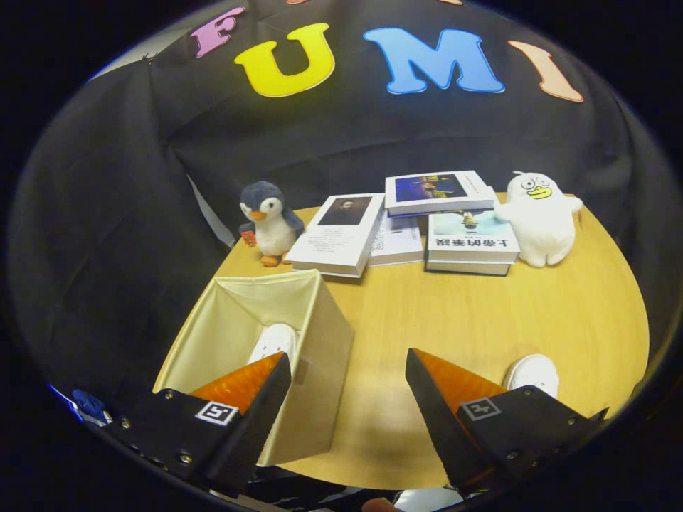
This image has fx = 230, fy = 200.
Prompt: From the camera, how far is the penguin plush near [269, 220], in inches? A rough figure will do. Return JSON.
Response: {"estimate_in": 21}

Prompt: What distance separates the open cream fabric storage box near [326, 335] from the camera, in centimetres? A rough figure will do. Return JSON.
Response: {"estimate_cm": 27}

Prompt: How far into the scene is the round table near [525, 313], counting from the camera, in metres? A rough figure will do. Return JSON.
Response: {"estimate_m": 0.30}

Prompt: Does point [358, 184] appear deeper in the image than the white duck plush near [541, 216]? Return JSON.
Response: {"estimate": true}

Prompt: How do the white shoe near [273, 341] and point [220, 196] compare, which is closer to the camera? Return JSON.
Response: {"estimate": "white shoe near [273, 341]"}

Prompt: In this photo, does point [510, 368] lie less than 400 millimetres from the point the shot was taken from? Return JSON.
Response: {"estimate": true}

